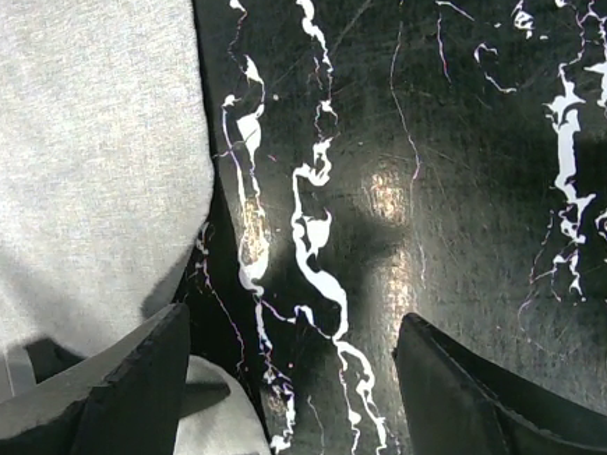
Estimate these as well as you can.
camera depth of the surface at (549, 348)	223 millimetres
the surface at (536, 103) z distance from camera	209 millimetres
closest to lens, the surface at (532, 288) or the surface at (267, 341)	the surface at (532, 288)
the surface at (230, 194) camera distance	293 millimetres
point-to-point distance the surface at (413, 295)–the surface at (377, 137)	73 millimetres
